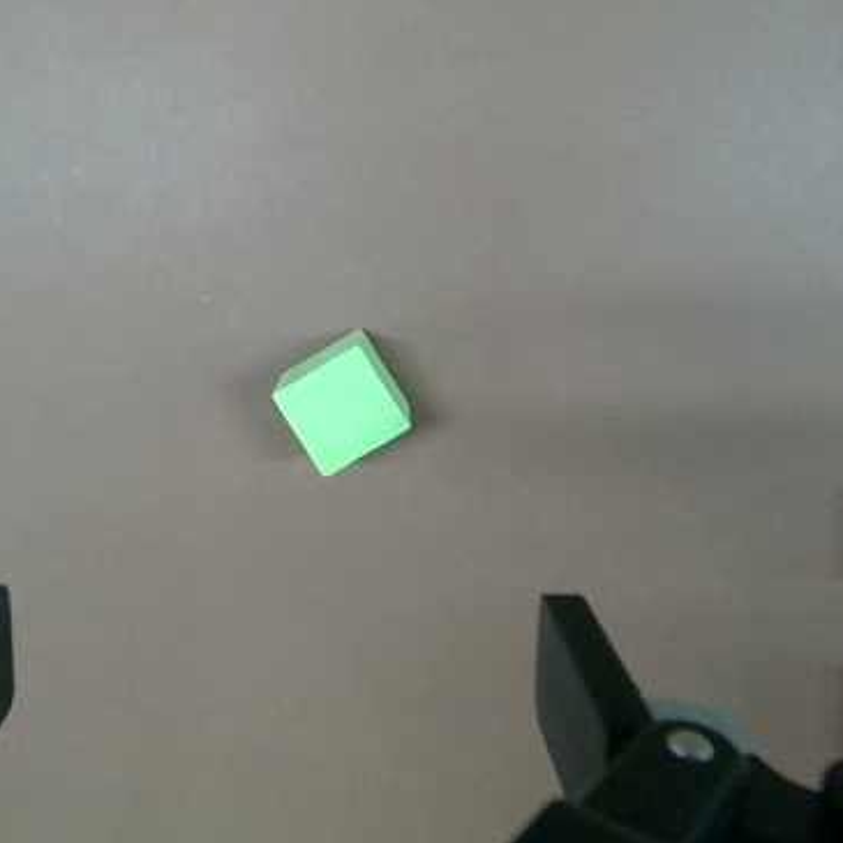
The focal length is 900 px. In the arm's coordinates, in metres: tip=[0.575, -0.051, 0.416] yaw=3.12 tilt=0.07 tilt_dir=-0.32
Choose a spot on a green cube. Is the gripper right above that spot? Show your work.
Green cube: pixel (342, 405)
Going straight down, the gripper lands at: (355, 363)
Error right in the picture ≈ -0.007 m
Error up in the picture ≈ -0.024 m
Picture right, in the arm's axes = (cos(yaw), sin(yaw)) = (cos(3.12), sin(3.12)) = (-1.000, 0.022)
Picture up, in the arm's axes = (-sin(yaw), cos(yaw)) = (-0.022, -1.000)
Move = error right * picture right + error up * picture up = -0.007 * (-1.000, 0.022) + (-0.024) * (-0.022, -1.000) = (0.008, 0.024) m
New position = tip + move = (0.575, -0.051) + (0.008, 0.024) = (0.583, -0.027) m
Length of the move = sqrt(0.008^2 + 0.024^2) = 0.025 m
Lined up (within 0.02 m)? 0.025 >= 0.02, so no
